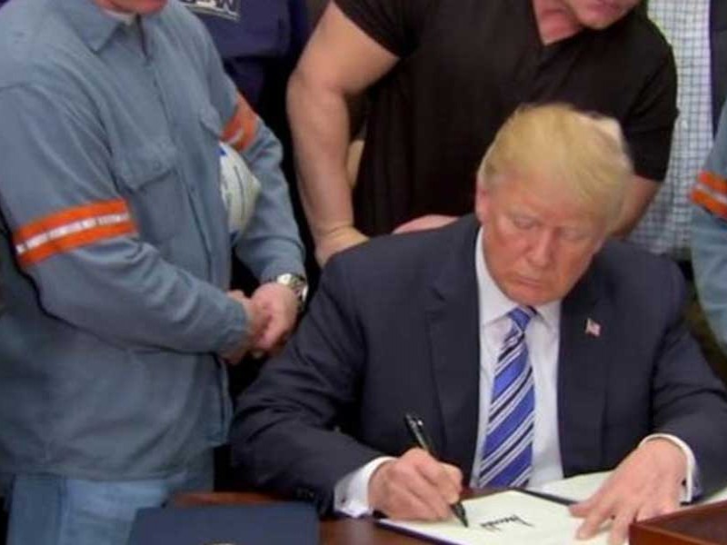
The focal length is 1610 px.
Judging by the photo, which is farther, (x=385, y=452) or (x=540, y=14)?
(x=540, y=14)

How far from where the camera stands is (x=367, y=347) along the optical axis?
8.20 feet

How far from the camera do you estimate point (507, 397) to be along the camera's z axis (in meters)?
2.48

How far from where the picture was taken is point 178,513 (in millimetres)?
2135

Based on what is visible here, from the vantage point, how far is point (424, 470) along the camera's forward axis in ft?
7.16

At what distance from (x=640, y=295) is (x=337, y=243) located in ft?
2.39

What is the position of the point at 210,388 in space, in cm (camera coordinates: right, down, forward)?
(-25, 19, 262)

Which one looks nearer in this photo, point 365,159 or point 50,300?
point 50,300

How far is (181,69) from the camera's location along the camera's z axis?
102 inches

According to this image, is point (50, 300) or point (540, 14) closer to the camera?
point (50, 300)

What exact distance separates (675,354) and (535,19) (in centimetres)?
78

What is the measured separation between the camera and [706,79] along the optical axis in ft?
10.8

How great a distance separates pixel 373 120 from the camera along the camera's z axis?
3203 mm

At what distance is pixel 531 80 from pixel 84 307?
3.45 ft

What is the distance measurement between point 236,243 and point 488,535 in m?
0.94

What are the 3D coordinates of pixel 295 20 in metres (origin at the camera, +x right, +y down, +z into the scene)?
(-0.14, -0.51, 3.28)

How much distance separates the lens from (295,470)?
2.31 m

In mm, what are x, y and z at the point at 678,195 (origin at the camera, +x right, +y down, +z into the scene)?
(652, -159, 3334)

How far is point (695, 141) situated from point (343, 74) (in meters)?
0.76

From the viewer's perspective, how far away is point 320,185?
314 cm

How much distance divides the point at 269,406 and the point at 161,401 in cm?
19
